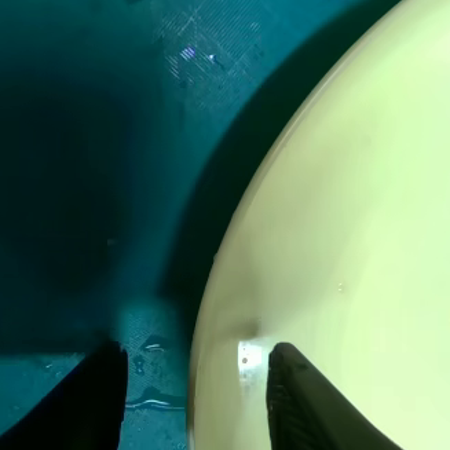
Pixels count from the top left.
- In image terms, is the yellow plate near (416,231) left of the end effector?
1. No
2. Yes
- 1
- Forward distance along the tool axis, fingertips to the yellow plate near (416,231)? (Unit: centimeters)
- 2.2 centimetres
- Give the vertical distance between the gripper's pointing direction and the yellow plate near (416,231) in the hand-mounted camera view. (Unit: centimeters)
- up 2.0 centimetres
